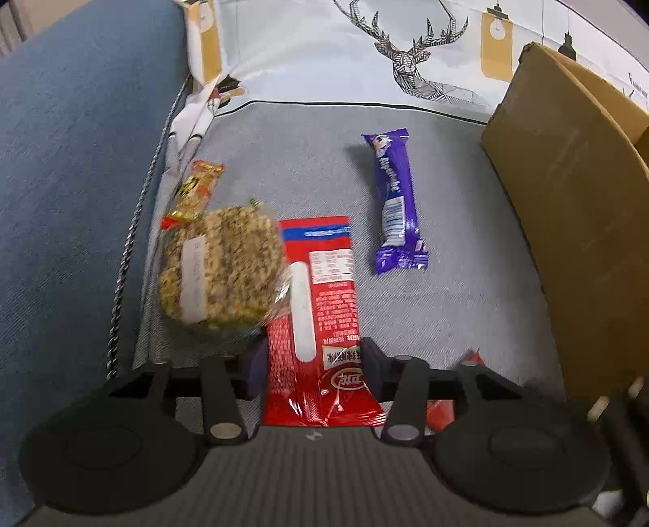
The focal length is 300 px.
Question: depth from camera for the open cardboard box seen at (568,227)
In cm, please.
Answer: 16.0 cm

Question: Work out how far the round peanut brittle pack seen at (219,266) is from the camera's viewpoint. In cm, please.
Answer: 15.8 cm

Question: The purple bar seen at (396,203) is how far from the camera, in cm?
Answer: 18.9 cm

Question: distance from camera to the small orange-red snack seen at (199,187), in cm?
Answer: 21.4 cm

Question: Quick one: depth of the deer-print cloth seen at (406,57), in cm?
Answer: 32.1 cm

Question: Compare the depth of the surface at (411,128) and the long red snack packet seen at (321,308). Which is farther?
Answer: The surface at (411,128)

